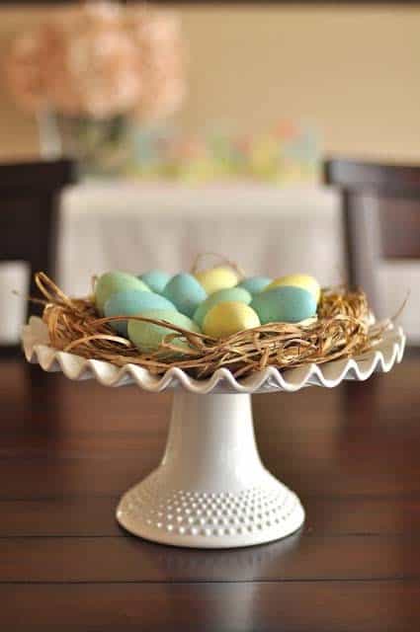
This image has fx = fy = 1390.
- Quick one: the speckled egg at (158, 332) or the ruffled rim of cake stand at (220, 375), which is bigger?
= ruffled rim of cake stand
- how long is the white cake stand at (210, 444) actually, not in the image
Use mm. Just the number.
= 310
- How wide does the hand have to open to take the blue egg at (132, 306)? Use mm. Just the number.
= 40
